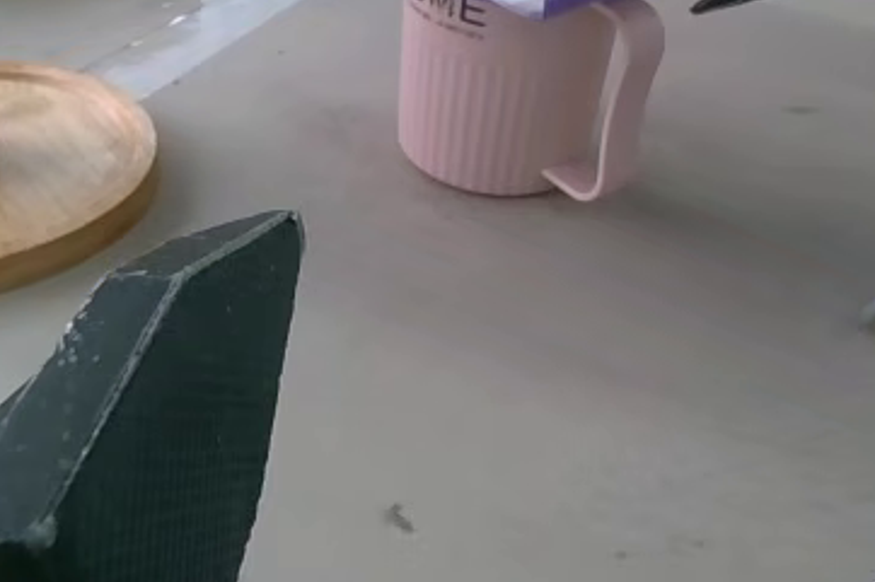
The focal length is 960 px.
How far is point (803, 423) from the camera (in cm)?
26.9
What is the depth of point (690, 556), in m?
0.226
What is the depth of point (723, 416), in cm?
26.7
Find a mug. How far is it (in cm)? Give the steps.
Pixel: (496, 85)
Edge pixels: (402, 75), (644, 106)
Apparent size = sqrt((644 - 402)^2 + (106 - 75)^2) = 244 px
Actual size: about 8.5 cm
Depth = focal length * actual size / apparent size = 960 * 8.5 / 244 = 33.4 cm
